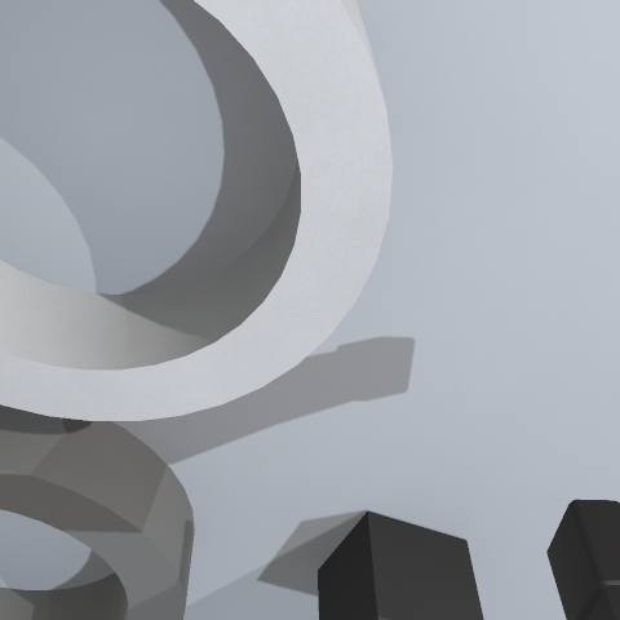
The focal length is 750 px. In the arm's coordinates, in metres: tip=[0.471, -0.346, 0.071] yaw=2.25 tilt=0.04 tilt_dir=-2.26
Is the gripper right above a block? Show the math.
Block: pixel (398, 575)
Where the gripper would land: (271, 338)
Gap right in the image ≈ 0.034 m
Gap up in the image ≈ -0.063 m
Image right, in the arm's axes = (cos(yaw), sin(yaw)) = (cos(2.25), sin(2.25)) = (-0.628, 0.778)
Image up, in the arm's axes = (-sin(yaw), cos(yaw)) = (-0.778, -0.628)
Move = gap right * image right + gap up * image up = 0.034 * (-0.628, 0.778) + (-0.063) * (-0.778, -0.628) = (0.028, 0.066) m
New position = tip + move = (0.471, -0.346) + (0.028, 0.066) = (0.499, -0.280) m
Length of the move = sqrt(0.028^2 + 0.066^2) = 0.072 m
Lined up (within 0.02 m)? 0.072 >= 0.02, so no
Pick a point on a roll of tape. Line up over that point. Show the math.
Roll of tape: pixel (153, 335)
Where the gripper would land: (271, 338)
Gap right in the image ≈ -0.024 m
Gap up in the image ≈ 0.014 m
Image right, in the arm's axes = (cos(yaw), sin(yaw)) = (cos(2.25), sin(2.25)) = (-0.628, 0.778)
Image up, in the arm's axes = (-sin(yaw), cos(yaw)) = (-0.778, -0.628)
Move = gap right * image right + gap up * image up = -0.024 * (-0.628, 0.778) + 0.014 * (-0.778, -0.628) = (0.004, -0.027) m
New position = tip + move = (0.471, -0.346) + (0.004, -0.027) = (0.475, -0.373) m
Length of the move = sqrt(0.004^2 + (-0.027)^2) = 0.027 m
Lined up already (within 0.02 m)? 0.027 >= 0.02, so no
